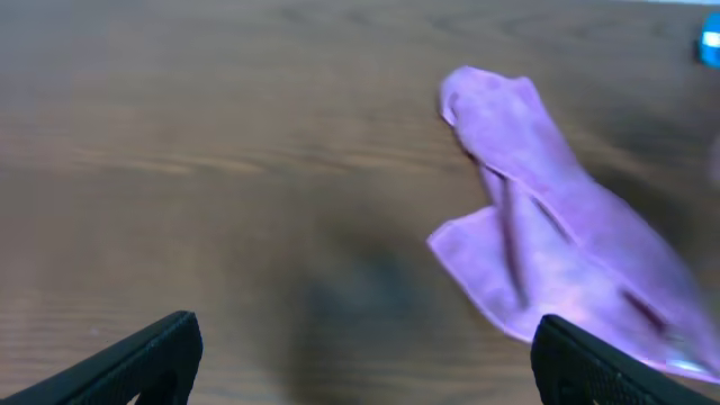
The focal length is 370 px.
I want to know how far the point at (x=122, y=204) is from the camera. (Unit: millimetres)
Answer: 290
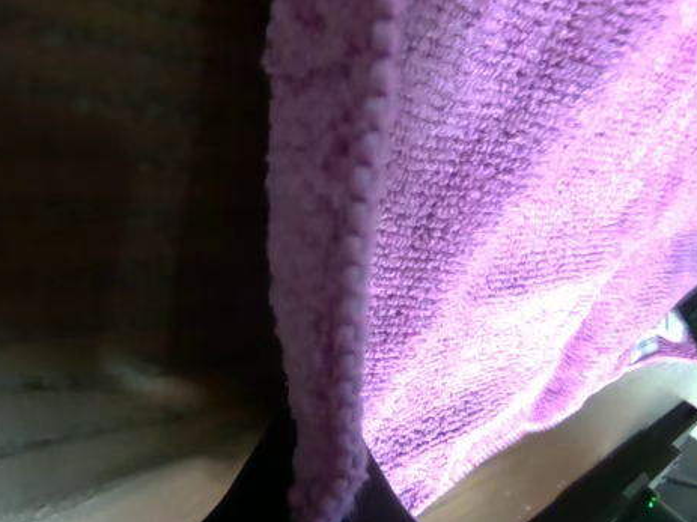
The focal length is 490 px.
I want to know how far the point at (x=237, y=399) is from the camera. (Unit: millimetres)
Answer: 87
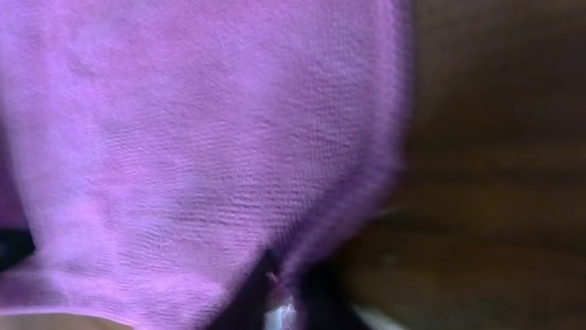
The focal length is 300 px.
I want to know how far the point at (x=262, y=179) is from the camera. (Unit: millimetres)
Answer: 99
